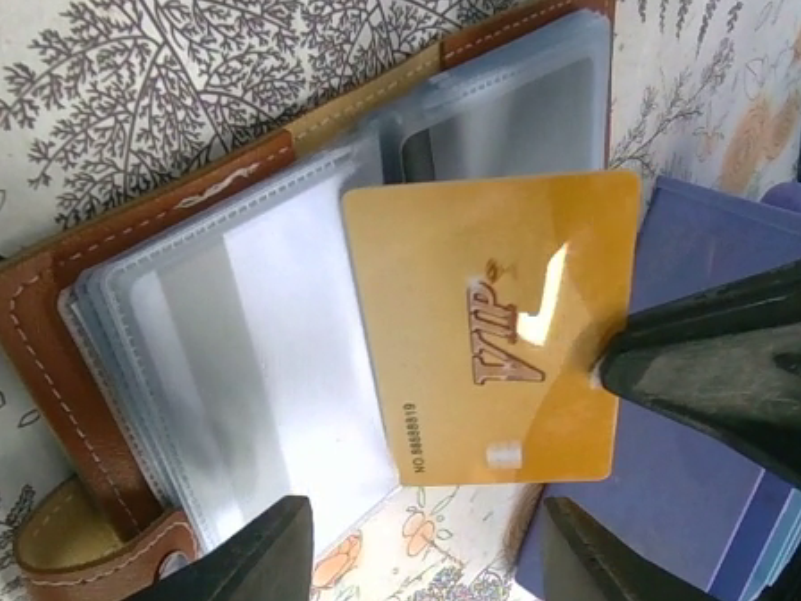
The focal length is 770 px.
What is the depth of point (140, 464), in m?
0.13
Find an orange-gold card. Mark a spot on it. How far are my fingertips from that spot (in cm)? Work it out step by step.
Where the fingertips would meet: at (428, 502), depth ≈ 14.9 cm
Orange-gold card: at (490, 258), depth ≈ 14.7 cm
Ahead = object depth - fingertip depth = 14.7 - 14.9 = -0.2 cm
Right of the fingertips ≈ 1.2 cm
Down from the fingertips ≈ -4.7 cm
Distance = sqrt(ahead^2 + right^2 + down^2) = sqrt((-0.2)^2 + 1.2^2 + (-4.7)^2) = 4.9 cm
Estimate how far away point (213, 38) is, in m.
0.12
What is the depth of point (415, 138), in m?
0.15
